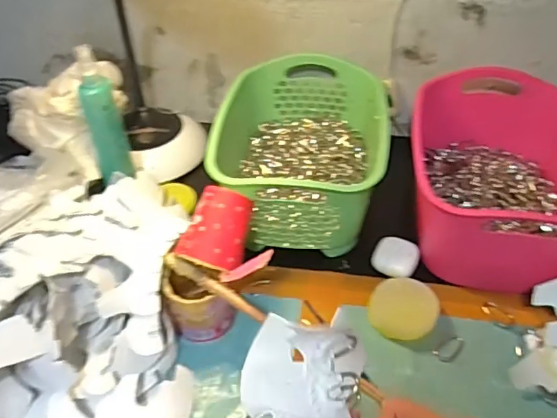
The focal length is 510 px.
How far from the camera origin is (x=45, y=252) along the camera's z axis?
18.45 inches

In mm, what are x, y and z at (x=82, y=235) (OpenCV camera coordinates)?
(-187, 25, 494)

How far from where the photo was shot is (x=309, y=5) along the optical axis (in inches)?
25.26

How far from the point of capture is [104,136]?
57.6cm

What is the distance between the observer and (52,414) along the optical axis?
0.435m

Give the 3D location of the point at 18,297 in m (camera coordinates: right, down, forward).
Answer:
(-0.217, 0.074, 0.435)

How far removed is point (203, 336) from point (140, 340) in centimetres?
7.5

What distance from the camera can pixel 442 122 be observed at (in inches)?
26.41

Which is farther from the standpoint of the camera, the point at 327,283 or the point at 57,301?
the point at 327,283

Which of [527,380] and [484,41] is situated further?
[484,41]

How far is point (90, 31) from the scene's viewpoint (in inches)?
28.01

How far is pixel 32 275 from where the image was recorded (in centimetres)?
44.7

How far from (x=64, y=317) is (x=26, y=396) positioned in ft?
0.259

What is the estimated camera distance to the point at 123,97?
0.637 meters

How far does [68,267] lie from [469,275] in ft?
1.309

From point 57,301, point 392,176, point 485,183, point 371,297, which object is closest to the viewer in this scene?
point 57,301

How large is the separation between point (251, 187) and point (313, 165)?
133mm

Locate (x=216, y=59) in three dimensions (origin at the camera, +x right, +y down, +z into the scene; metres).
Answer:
(-0.087, -0.208, 0.715)

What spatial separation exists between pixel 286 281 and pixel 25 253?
26.1 cm

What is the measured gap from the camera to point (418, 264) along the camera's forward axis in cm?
56.7

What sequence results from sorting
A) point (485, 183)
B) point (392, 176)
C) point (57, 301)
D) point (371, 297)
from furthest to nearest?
point (392, 176) → point (485, 183) → point (371, 297) → point (57, 301)

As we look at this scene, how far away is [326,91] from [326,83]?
0.040 ft
